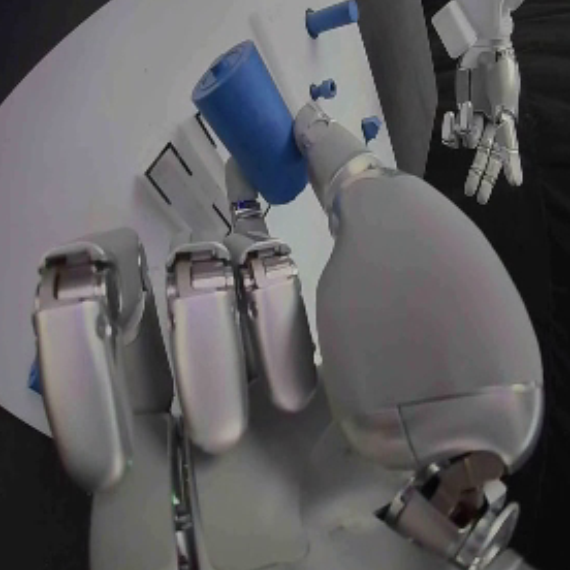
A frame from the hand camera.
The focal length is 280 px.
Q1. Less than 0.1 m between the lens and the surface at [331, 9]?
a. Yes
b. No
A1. b.

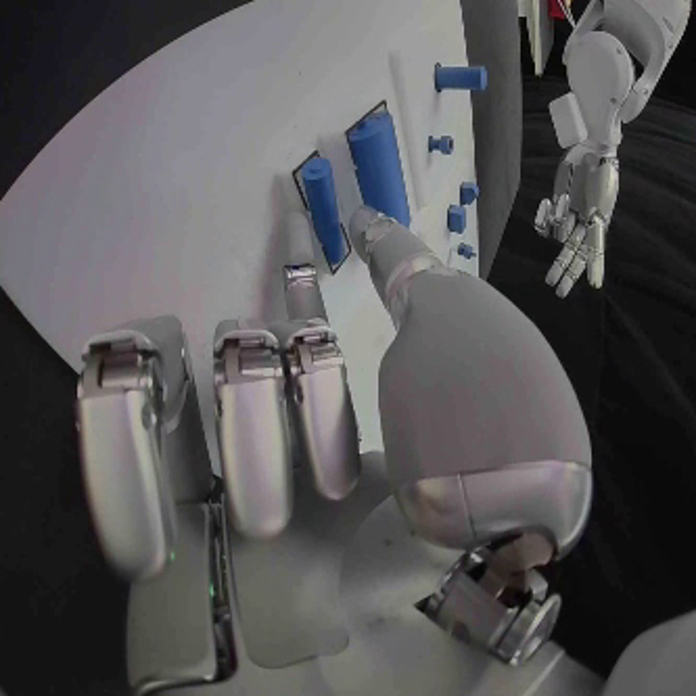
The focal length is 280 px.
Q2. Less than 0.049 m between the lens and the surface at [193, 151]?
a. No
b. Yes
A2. a.

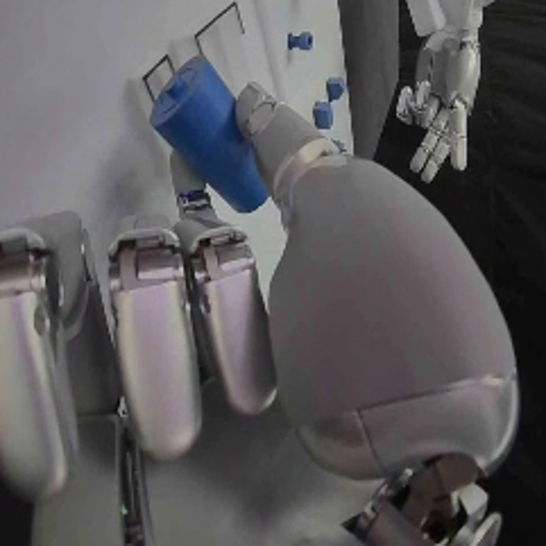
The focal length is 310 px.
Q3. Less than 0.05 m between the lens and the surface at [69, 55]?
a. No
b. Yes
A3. a.

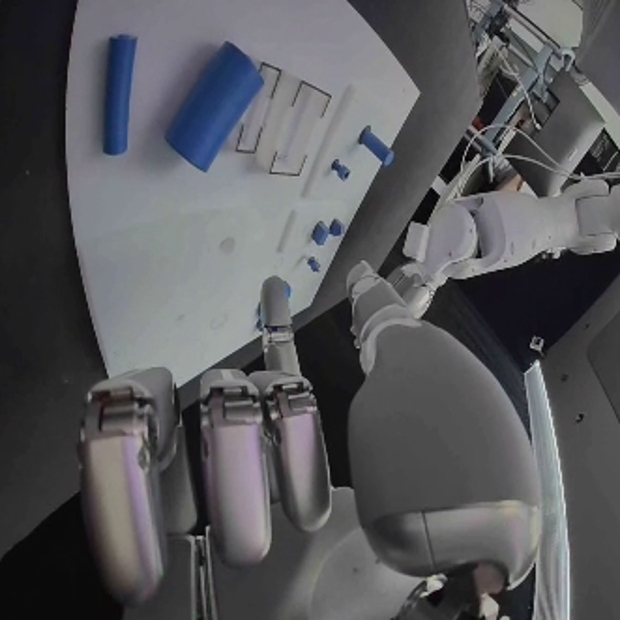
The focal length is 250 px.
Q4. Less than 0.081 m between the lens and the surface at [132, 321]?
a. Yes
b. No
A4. b.

